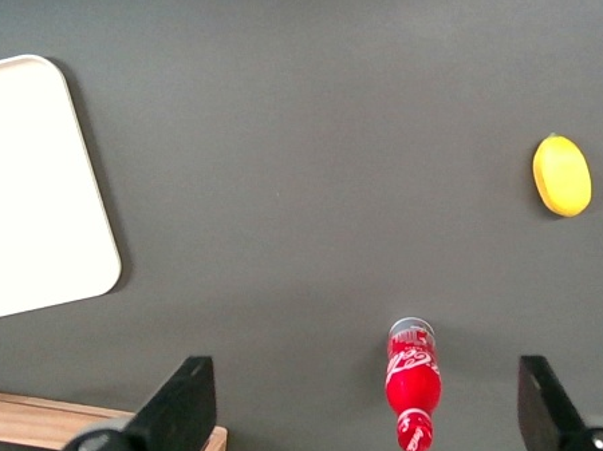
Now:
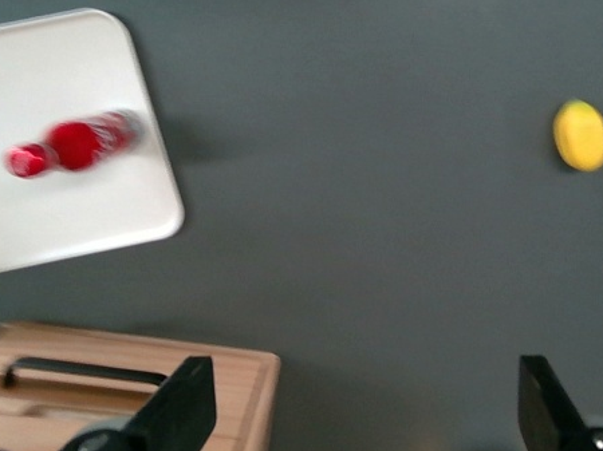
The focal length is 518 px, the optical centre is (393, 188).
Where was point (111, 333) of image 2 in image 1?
[44, 402]
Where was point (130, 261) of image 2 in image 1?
[66, 321]
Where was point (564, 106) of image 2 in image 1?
[542, 142]
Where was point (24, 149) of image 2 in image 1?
out of view
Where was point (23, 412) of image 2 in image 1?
out of view
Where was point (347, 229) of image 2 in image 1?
[300, 285]
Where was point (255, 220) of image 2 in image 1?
[198, 275]
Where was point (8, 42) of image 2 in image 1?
out of view
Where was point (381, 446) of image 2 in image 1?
out of view
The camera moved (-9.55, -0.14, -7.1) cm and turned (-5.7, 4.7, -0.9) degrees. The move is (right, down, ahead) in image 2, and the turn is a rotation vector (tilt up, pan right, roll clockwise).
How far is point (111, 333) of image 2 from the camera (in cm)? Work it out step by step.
Same point in image 1: (44, 402)
Lens distortion: small
Corrected for the turn = (44, 402) rotated by (5.7, -4.7, 0.9) degrees = (-10, 349)
Parallax in x = -10 - 111 = -121 px
Pixels from centre = -10 - 393 = -403 px
Depth = (focal length × move right - pixels from centre × move ahead) / parallax = (518 × (-9.55) - (-403) × (-7.1)) / (-121) = (-4946.9 - 2861.3) / (-121) = -7808.2 / (-121) = 64.5 cm
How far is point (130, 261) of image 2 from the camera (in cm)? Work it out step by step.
Same point in image 1: (66, 321)
Lens distortion: small
Corrected for the turn = (66, 321) rotated by (5.7, -4.7, 0.9) degrees = (9, 268)
Parallax in x = 9 - 130 = -121 px
Pixels from centre = 9 - 393 = -384 px
Depth = (focal length × move right - pixels from centre × move ahead) / parallax = (518 × (-9.55) - (-384) × (-7.1)) / (-121) = (-4946.9 - 2726.4) / (-121) = -7673.3 / (-121) = 63.4 cm
